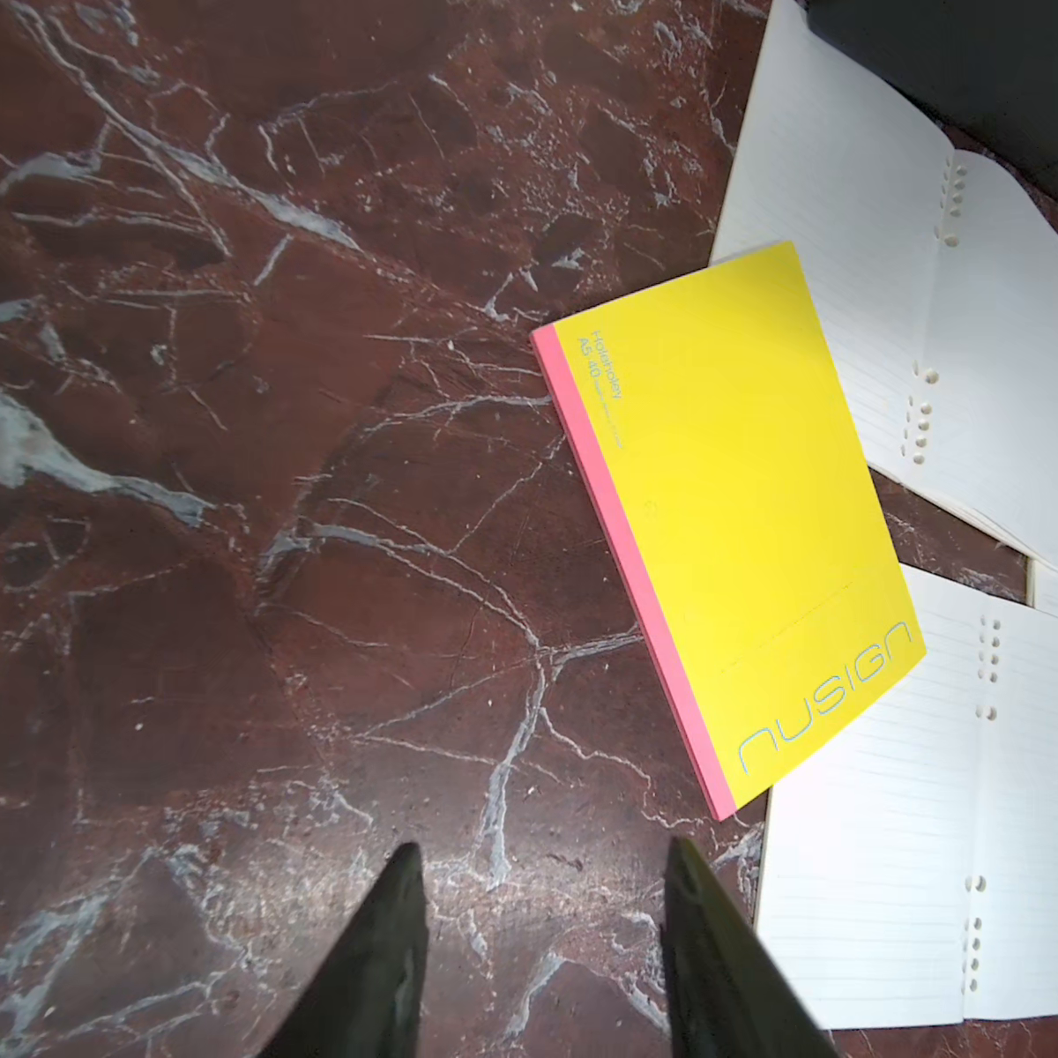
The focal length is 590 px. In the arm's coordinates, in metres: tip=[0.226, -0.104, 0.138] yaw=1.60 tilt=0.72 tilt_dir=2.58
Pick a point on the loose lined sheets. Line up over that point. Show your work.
Loose lined sheets: pixel (890, 872)
Spot straight below the gripper: (386, 718)
Offset right in the image ~ 0.249 m
Offset up in the image ~ -0.091 m
Image right, in the arm's axes = (cos(yaw), sin(yaw)) = (cos(1.60), sin(1.60)) = (-0.029, 1.000)
Image up, in the arm's axes = (-sin(yaw), cos(yaw)) = (-1.000, -0.029)
Move = offset right * image right + offset up * image up = 0.249 * (-0.029, 1.000) + (-0.091) * (-1.000, -0.029) = (0.084, 0.252) m
New position = tip + move = (0.226, -0.104) + (0.084, 0.252) = (0.310, 0.148) m
Length of the move = sqrt(0.084**2 + 0.252**2) = 0.266 m
Already lined up (within 0.02 m)? 0.266 >= 0.02, so no
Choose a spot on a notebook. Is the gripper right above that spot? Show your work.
Notebook: pixel (733, 530)
Spot straight below the gripper: (386, 718)
Offset right in the image ~ 0.155 m
Offset up in the image ~ 0.068 m
Image right, in the arm's axes = (cos(yaw), sin(yaw)) = (cos(1.60), sin(1.60)) = (-0.029, 1.000)
Image up, in the arm's axes = (-sin(yaw), cos(yaw)) = (-1.000, -0.029)
Move = offset right * image right + offset up * image up = 0.155 * (-0.029, 1.000) + 0.068 * (-1.000, -0.029) = (-0.072, 0.153) m
New position = tip + move = (0.226, -0.104) + (-0.072, 0.153) = (0.154, 0.049) m
Length of the move = sqrt((-0.072)**2 + 0.153**2) = 0.169 m
Lined up (within 0.02 m)? 0.169 >= 0.02, so no
